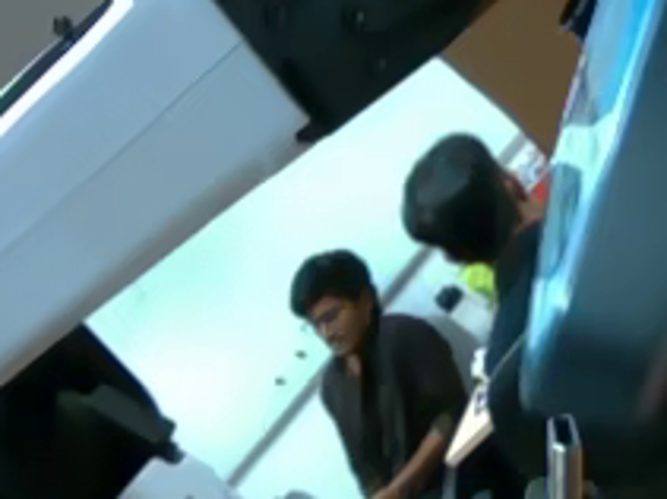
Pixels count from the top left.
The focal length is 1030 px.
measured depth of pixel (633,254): 54 mm
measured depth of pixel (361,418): 2685 mm
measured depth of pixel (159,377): 3270 mm
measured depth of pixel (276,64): 258 mm
